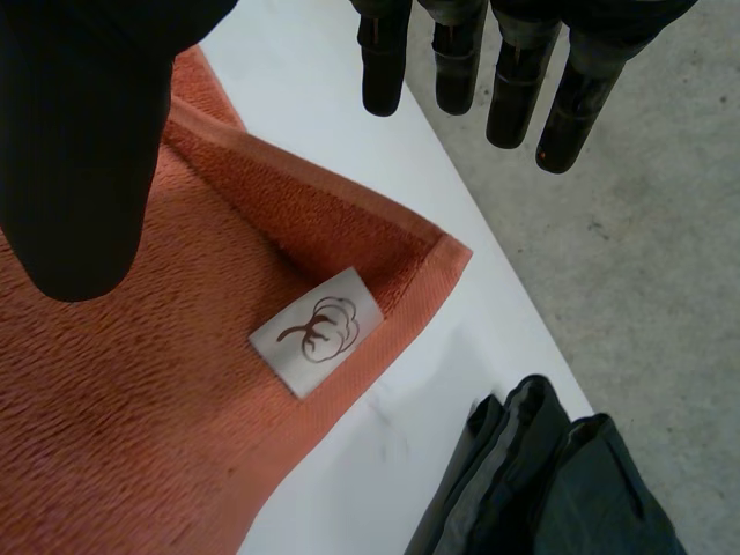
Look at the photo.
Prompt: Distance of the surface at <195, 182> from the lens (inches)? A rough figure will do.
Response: 8in

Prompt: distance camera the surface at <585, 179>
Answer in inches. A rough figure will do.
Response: 20in

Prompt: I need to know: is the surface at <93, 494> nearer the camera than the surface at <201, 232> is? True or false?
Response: true

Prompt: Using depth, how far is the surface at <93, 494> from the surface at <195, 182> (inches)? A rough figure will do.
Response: 5in

